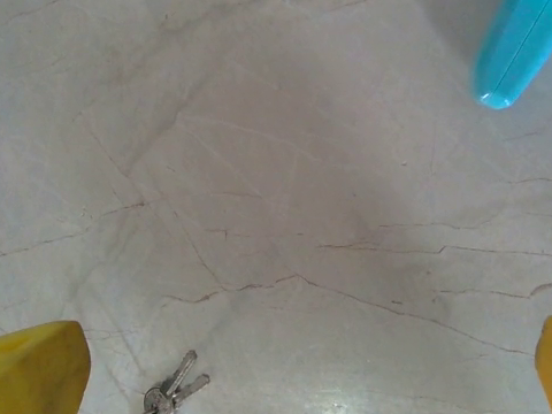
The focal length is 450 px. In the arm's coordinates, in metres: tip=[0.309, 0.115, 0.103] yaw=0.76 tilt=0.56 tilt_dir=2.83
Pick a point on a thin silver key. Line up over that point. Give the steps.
Thin silver key: at (160, 411)
Spot straight below the gripper: (377, 267)
Offset right in the image ≈ -0.104 m
Offset up in the image ≈ -0.073 m
Image right, in the arm's axes = (cos(yaw), sin(yaw)) = (cos(0.76), sin(0.76)) = (0.725, 0.689)
Image up, in the arm's axes = (-sin(yaw), cos(yaw)) = (-0.689, 0.725)
Move = offset right · image right + offset up · image up = -0.104 · (0.725, 0.689) + (-0.073) · (-0.689, 0.725) = (-0.025, -0.125) m
Goal = tip + move = (0.309, 0.115) + (-0.025, -0.125) = (0.284, -0.010) m
Distance to move = √((-0.025)² + (-0.125)²) = 0.127 m
Lined up before moving (within 0.02 m)? 0.127 ≥ 0.02, so no
